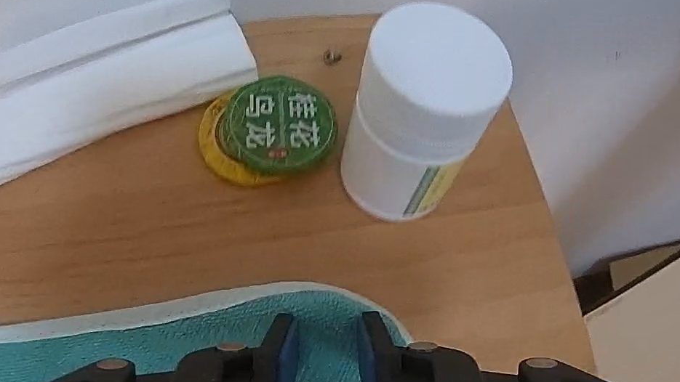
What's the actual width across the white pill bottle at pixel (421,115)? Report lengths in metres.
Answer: 0.038 metres.
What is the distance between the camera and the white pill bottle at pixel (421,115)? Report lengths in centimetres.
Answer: 14.0 centimetres.
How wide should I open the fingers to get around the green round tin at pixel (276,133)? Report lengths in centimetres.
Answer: 4.4 centimetres.
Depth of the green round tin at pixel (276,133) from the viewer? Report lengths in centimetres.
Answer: 19.4 centimetres.
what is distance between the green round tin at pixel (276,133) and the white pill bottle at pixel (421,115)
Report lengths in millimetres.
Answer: 69 millimetres.
